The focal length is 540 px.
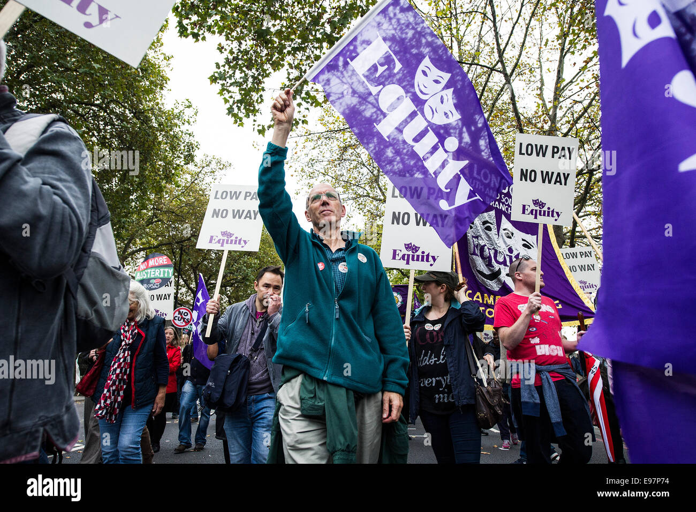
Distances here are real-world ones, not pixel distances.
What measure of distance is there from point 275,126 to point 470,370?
273cm

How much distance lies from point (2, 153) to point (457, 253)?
6396mm

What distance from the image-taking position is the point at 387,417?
2.85 m

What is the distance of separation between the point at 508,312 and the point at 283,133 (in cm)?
285

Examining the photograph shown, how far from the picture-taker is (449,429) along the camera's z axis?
14.6 ft

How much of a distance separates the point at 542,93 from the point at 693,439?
16.0 m

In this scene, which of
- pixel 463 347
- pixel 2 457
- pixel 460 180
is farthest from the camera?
pixel 463 347

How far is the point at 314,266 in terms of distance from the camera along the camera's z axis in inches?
115

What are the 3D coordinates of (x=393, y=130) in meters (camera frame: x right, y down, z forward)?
(0.32, -0.88, 3.79)

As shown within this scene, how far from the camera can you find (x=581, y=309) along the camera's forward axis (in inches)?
328

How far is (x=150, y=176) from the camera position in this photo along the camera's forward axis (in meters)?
17.3

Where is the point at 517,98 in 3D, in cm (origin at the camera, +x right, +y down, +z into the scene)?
(527, -487, 1675)

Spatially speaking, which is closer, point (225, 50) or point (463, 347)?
point (463, 347)

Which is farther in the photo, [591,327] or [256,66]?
[256,66]

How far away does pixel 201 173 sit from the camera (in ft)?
97.8

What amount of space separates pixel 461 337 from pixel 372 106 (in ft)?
6.93

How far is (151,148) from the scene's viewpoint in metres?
16.5

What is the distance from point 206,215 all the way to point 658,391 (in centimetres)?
578

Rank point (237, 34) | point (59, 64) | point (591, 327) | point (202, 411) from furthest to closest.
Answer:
point (59, 64), point (237, 34), point (202, 411), point (591, 327)

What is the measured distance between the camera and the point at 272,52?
10.6m

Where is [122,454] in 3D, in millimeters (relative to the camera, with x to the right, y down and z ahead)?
(-1958, 1723, 4688)

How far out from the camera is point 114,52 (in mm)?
2312
